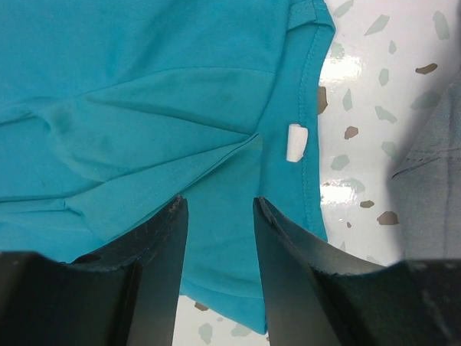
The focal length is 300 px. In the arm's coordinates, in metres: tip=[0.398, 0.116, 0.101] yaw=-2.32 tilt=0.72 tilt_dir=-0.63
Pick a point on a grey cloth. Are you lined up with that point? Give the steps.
Grey cloth: at (426, 183)
Where the gripper would land if lowered vertically: (231, 174)
Gap right in the picture ~ 0.130 m
Gap up in the picture ~ 0.000 m
Picture right, in the arm's axes = (cos(yaw), sin(yaw)) = (cos(-2.32), sin(-2.32)) = (-0.681, -0.732)
Picture up, in the arm's axes = (-sin(yaw), cos(yaw)) = (0.732, -0.681)
Move = gap right * picture right + gap up * picture up = 0.130 * (-0.681, -0.732) + 0.000 * (0.732, -0.681) = (-0.089, -0.095) m
Goal = tip + move = (0.398, 0.116) + (-0.089, -0.095) = (0.309, 0.021) m
Length of the move = sqrt((-0.089)**2 + (-0.095)**2) = 0.130 m
Lined up (within 0.02 m)? 0.130 >= 0.02, so no
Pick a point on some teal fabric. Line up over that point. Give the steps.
Teal fabric: at (126, 93)
Where the gripper would land if lowered vertically: (231, 174)
Gap right in the picture ~ -0.079 m
Gap up in the picture ~ 0.059 m
Picture right, in the arm's axes = (cos(yaw), sin(yaw)) = (cos(-2.32), sin(-2.32)) = (-0.681, -0.732)
Picture up, in the arm's axes = (-sin(yaw), cos(yaw)) = (0.732, -0.681)
Move = gap right * picture right + gap up * picture up = -0.079 * (-0.681, -0.732) + 0.059 * (0.732, -0.681) = (0.097, 0.018) m
Goal = tip + move = (0.398, 0.116) + (0.097, 0.018) = (0.495, 0.134) m
Length of the move = sqrt(0.097**2 + 0.018**2) = 0.099 m
Lined up before the move (within 0.02 m)? 0.099 >= 0.02, so no
